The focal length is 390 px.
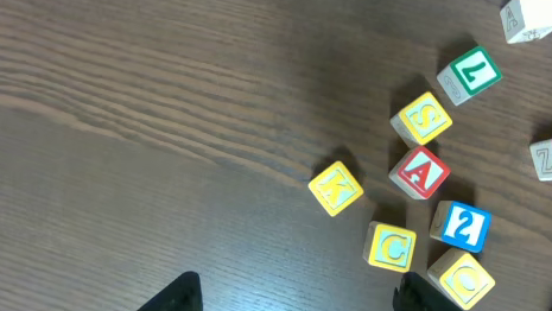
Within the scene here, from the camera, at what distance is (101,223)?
0.321m

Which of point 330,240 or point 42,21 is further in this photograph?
point 42,21

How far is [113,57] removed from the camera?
33.6cm

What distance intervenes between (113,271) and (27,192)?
99mm

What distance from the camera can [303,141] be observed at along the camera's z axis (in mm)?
314

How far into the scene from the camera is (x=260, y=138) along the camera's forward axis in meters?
0.317

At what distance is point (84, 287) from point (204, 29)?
0.769 ft

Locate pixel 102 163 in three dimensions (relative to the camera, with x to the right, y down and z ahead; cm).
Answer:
(-14.3, 0.7, 32.6)

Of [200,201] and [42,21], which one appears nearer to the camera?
[200,201]

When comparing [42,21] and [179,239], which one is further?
[42,21]

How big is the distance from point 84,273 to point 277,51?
0.788 feet

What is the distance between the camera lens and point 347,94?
1.035 feet

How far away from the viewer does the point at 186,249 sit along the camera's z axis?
31.2cm

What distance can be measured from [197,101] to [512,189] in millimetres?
265

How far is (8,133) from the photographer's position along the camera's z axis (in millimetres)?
336

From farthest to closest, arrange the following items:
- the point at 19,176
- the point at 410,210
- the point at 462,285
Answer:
1. the point at 19,176
2. the point at 410,210
3. the point at 462,285

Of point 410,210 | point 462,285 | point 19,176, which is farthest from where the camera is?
point 19,176

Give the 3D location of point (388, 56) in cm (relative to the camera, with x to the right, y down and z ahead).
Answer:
(9.4, -8.2, 31.6)

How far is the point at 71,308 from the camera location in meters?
0.315

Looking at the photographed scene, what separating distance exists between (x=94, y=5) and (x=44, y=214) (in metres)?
0.183

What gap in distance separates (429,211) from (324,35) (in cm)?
16.8

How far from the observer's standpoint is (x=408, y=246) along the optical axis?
0.270 meters

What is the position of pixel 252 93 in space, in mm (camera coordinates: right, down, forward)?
(-19, -52, 322)
